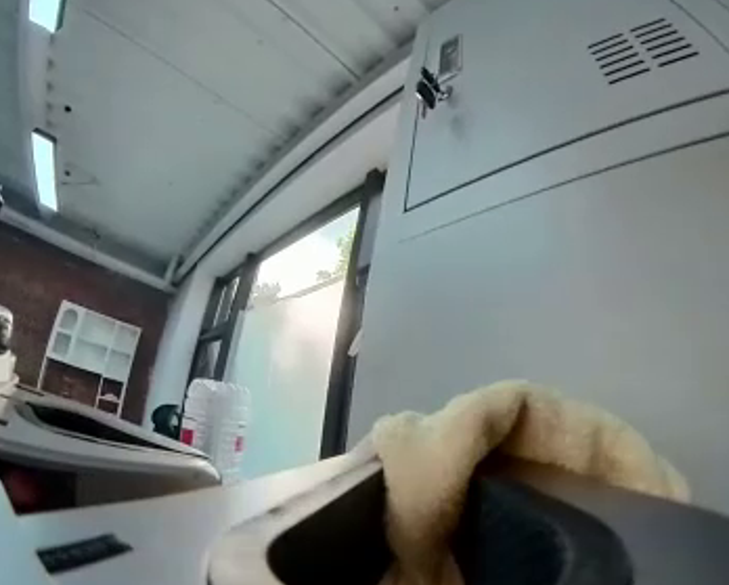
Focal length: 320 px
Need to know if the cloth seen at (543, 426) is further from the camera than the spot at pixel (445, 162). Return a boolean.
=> false
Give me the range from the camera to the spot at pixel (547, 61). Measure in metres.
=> 0.191 metres
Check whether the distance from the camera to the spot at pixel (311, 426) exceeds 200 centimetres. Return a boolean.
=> false
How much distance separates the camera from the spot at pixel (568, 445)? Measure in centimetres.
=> 7.6 centimetres
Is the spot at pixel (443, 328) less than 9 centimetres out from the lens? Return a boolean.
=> false
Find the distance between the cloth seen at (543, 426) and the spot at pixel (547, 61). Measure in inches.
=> 10.6 inches
